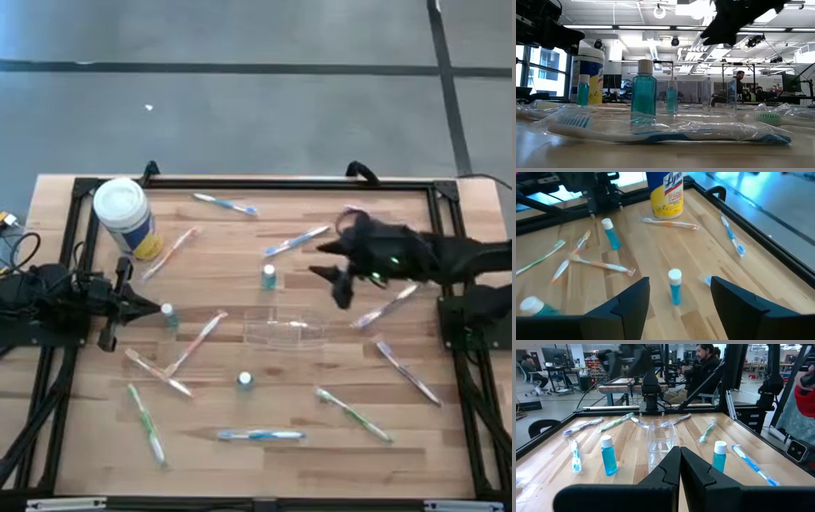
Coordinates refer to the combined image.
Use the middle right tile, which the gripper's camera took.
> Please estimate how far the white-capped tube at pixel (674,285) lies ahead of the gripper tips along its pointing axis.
Ignoring sideways offset, the white-capped tube at pixel (674,285) is ahead of the fingertips along the tool axis by 129 millimetres.
